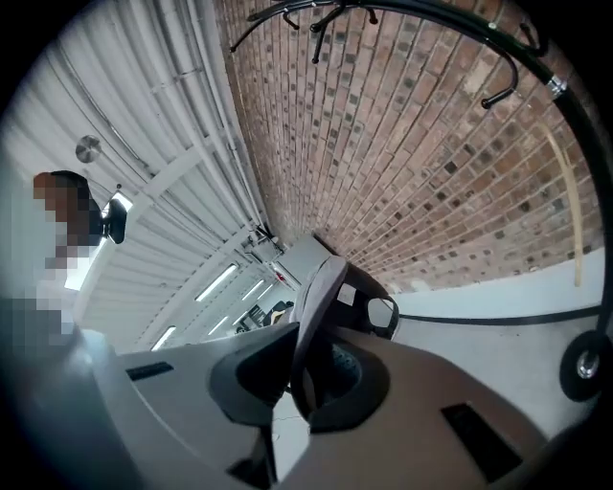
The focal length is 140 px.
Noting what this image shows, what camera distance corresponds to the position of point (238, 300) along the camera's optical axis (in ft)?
15.422

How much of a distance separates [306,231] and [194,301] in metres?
3.694

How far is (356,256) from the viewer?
4.730 feet

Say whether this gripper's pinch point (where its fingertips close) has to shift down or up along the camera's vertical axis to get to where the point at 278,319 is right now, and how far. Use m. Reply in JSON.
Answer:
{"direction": "down", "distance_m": 0.588}

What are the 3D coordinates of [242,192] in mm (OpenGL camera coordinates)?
(-835, 789, -1860)

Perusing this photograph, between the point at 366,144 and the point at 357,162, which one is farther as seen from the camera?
the point at 357,162

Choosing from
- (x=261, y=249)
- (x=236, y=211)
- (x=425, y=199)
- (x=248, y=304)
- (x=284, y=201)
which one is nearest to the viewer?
(x=425, y=199)

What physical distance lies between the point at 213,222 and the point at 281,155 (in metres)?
1.920

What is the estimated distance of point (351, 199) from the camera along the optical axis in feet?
3.098

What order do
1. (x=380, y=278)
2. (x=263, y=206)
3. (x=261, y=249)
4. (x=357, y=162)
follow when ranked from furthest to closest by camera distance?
(x=261, y=249) → (x=263, y=206) → (x=380, y=278) → (x=357, y=162)

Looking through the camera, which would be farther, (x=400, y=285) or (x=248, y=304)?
(x=248, y=304)

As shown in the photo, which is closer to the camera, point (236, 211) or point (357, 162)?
point (357, 162)

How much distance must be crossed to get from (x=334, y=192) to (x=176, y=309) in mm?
4211

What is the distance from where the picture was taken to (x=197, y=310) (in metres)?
3.768

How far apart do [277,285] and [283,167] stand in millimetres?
4436

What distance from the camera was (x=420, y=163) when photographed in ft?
1.509

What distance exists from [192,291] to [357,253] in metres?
3.611

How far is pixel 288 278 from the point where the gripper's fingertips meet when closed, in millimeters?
1498

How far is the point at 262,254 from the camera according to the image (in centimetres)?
410.7

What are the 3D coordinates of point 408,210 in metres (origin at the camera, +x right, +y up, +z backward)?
(0.563, 0.212, -0.665)

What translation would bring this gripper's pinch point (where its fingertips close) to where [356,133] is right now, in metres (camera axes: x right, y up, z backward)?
(0.266, 0.614, -0.462)

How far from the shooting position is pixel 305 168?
104.2 centimetres

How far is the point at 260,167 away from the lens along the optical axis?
1559 mm

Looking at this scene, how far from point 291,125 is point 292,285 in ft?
5.121

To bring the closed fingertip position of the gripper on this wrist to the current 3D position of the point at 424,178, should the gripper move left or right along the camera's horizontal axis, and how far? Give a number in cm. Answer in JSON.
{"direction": "right", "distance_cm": 53.7}

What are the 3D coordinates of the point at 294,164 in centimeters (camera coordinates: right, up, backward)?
(-7.0, 69.9, -108.7)

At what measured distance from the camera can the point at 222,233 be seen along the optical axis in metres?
2.776
